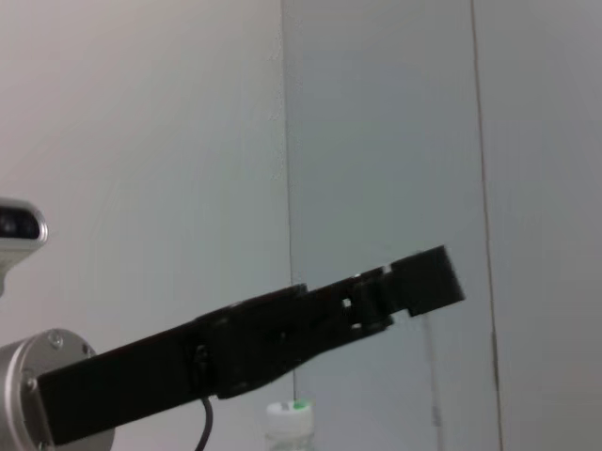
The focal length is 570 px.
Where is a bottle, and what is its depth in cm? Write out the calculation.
Location: (287, 427)
Edge pixels: (265, 425), (314, 425)
Apparent span = 314 - 265 = 49 px
Real span ≈ 3.3 cm
Distance = focal length · real span / apparent span = 570 · 3.3 / 49 = 38.4 cm
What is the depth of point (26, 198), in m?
0.711
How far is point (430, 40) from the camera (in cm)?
61.2
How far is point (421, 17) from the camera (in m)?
0.624
